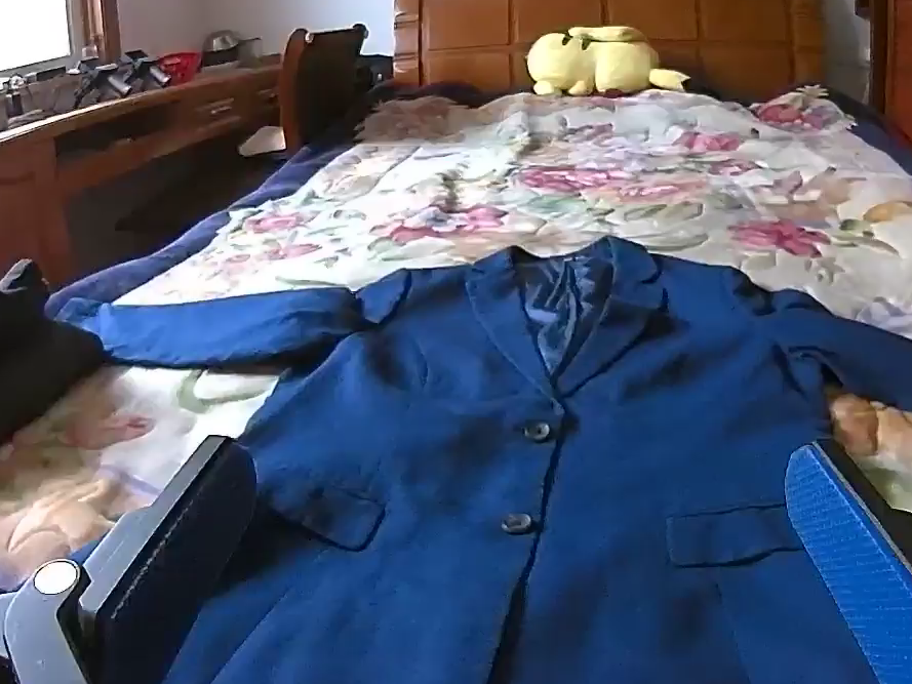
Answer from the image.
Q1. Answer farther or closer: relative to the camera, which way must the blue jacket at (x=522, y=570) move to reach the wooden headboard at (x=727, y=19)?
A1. farther

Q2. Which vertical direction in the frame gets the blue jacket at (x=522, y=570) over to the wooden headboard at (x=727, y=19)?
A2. up

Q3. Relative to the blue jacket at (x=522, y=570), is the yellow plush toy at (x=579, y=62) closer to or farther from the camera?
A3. farther

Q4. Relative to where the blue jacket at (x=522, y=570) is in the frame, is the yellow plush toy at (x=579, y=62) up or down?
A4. up

